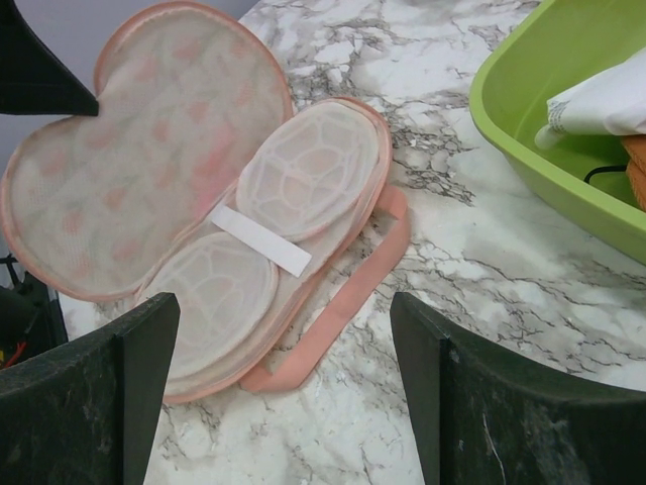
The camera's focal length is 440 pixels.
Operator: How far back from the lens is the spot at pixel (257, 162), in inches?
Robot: roughly 17.9 in
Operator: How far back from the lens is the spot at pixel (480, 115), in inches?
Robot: roughly 10.9 in
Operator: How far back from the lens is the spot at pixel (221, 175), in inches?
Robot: roughly 18.2 in
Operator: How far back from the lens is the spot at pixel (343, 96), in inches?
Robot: roughly 18.6 in
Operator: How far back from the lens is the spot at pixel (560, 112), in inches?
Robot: roughly 11.0 in
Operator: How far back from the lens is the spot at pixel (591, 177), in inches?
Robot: roughly 11.7 in
